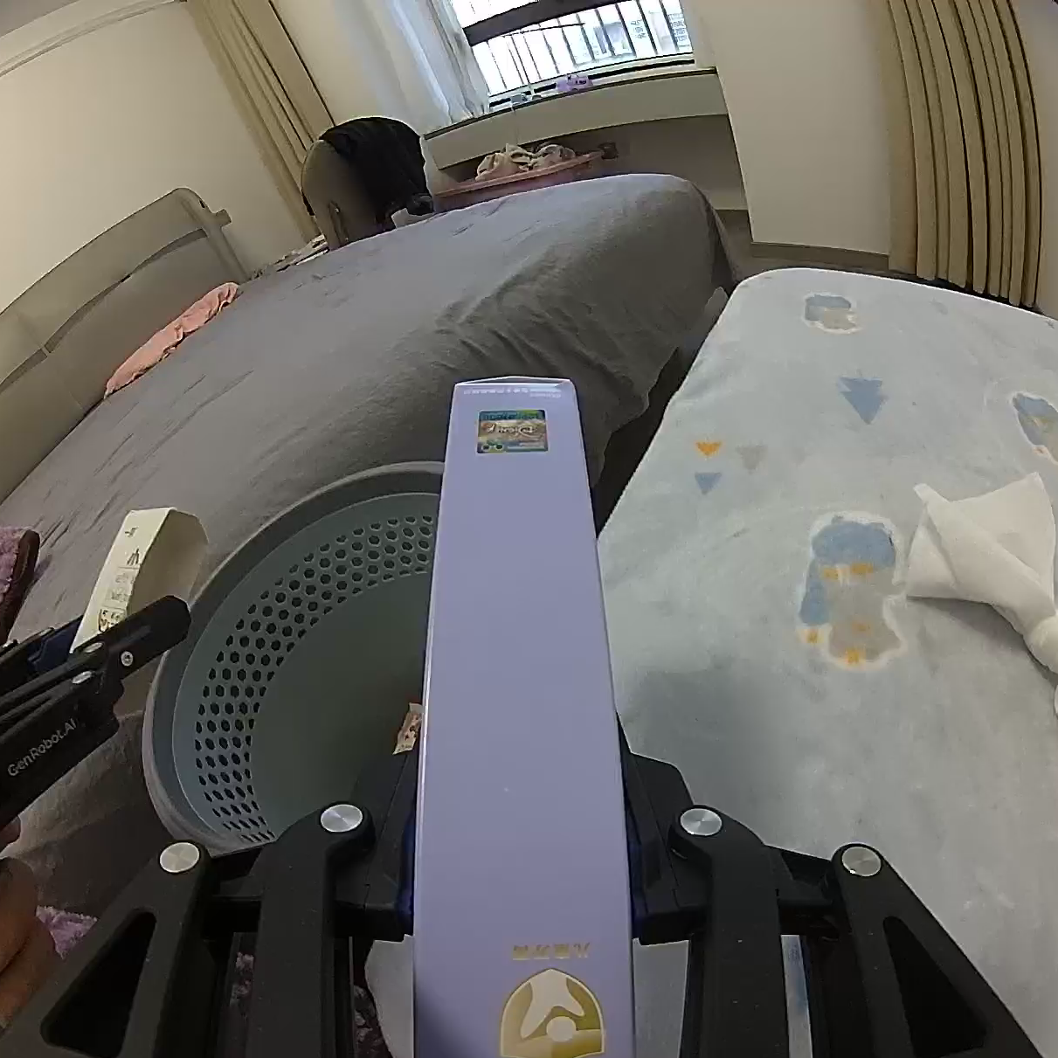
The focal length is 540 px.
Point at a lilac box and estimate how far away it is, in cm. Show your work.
Location: (522, 700)
Edge pixels: (421, 742), (617, 731)
Span in the image = √((617 − 421)² + (742 − 731)²) = 196 px
Actual span ≈ 3.2 cm
Distance from the camera = focal length × actual span / span in the image = 540 × 3.2 / 196 = 8.8 cm
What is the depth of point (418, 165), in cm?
150.3
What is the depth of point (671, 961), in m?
0.141
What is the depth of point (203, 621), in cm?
33.0
